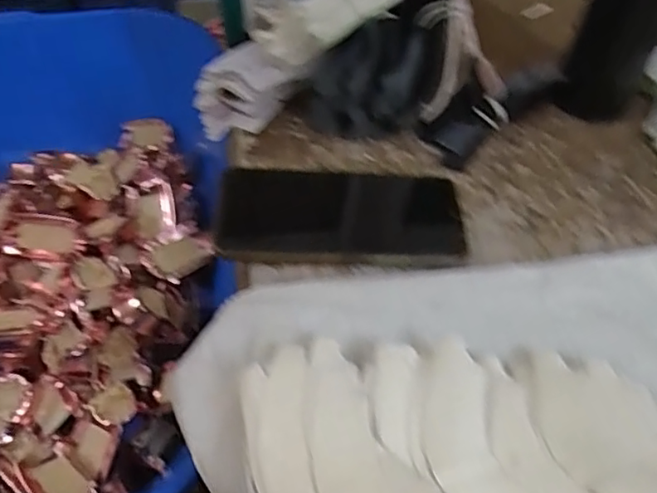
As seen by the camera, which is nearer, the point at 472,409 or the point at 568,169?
the point at 472,409

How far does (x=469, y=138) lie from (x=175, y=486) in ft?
1.073

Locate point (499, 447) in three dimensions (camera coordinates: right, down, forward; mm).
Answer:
(82, 96, 284)

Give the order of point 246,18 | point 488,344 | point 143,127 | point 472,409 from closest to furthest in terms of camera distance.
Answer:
point 472,409
point 488,344
point 246,18
point 143,127

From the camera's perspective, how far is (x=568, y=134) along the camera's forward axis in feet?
1.614

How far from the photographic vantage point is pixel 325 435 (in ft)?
0.935

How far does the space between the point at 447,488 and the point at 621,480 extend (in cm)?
7.9

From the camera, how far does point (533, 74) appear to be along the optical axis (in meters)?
0.488

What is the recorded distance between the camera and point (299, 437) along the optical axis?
0.934 ft

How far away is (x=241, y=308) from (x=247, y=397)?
0.062 meters

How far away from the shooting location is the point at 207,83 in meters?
0.450

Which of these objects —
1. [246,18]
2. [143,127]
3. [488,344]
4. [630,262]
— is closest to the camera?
[488,344]

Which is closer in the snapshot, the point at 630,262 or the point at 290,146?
the point at 630,262

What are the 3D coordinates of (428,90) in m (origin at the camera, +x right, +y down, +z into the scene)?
(0.075, -0.117, 0.448)

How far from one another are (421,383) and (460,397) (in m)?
0.021

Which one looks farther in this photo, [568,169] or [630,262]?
[568,169]

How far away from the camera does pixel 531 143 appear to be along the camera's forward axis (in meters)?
0.470

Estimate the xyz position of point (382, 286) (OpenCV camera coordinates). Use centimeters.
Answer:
(3.3, 2.5, 36.5)

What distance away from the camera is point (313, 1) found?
0.438m

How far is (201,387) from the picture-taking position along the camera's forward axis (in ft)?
1.127

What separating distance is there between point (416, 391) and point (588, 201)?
224 mm

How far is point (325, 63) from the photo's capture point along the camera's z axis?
0.450 m

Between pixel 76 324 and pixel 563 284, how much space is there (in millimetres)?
345
